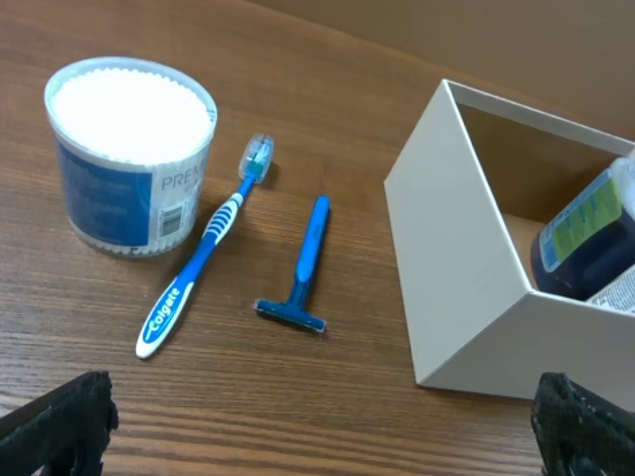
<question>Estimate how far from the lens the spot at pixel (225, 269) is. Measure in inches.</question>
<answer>about 10.6 in</answer>
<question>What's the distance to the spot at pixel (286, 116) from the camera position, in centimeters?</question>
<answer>about 39.8 cm</answer>
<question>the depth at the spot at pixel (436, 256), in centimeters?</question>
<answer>about 26.3 cm</answer>
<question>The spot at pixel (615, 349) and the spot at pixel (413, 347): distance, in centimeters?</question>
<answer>about 10.8 cm</answer>
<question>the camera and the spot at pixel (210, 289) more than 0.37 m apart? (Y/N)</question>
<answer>N</answer>
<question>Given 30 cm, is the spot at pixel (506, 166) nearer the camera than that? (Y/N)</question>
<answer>N</answer>
